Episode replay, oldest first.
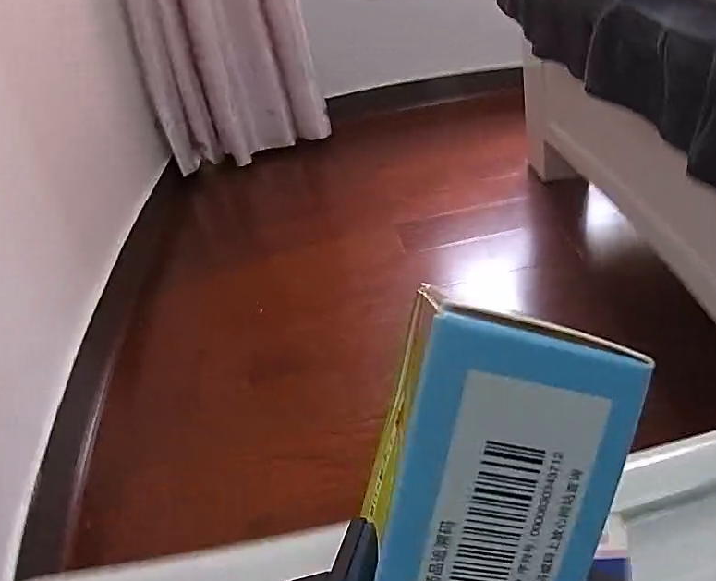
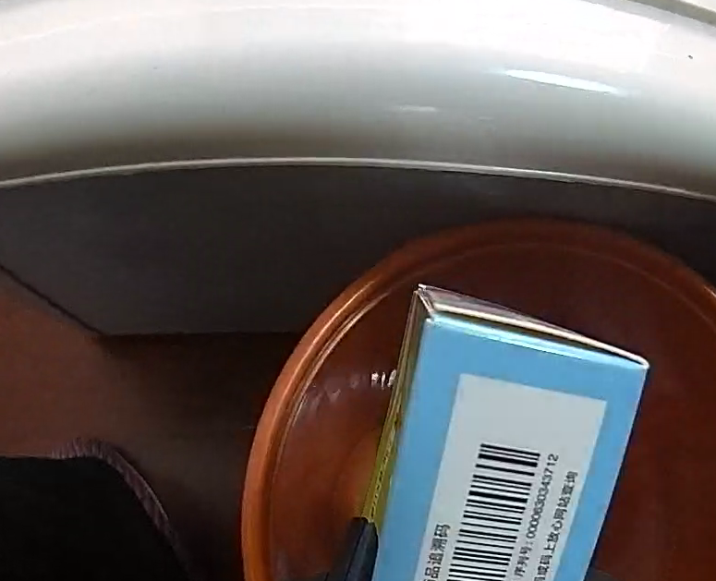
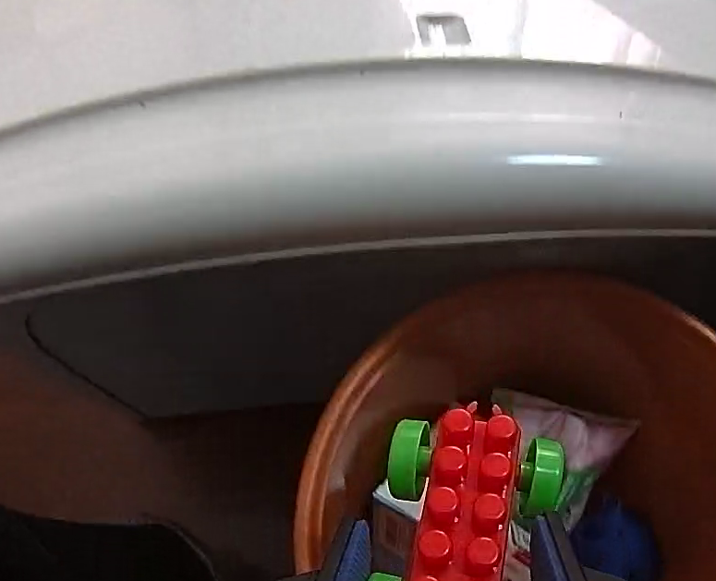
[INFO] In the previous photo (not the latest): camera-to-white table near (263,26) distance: 13.7 cm
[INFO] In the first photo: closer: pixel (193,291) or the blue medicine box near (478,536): the blue medicine box near (478,536)
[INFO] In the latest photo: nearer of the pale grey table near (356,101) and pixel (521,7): the pale grey table near (356,101)
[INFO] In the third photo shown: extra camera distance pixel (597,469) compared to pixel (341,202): 14.3 cm
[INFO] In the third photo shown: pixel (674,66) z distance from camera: 21.3 cm
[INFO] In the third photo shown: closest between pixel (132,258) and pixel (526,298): pixel (132,258)
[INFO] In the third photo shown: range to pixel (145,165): 17.8 cm
